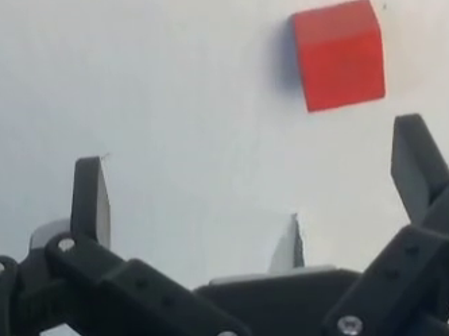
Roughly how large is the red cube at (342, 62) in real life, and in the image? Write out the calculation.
Real span ≈ 6.6 cm
Endpoints: (331, 5), (350, 103)
Span in the image = sqrt((350 - 331)^2 + (103 - 5)^2) = 100 px
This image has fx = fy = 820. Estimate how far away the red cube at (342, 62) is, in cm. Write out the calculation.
Depth = focal length * real span / span in the image = 820 * 6.6 / 100 = 54.1 cm
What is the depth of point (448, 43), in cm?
55.3
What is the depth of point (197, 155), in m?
0.614
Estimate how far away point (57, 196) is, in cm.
64.3
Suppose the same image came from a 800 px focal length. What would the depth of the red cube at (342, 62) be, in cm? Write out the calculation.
Depth = focal length * real span / span in the image = 800 * 6.6 / 100 = 52.8 cm
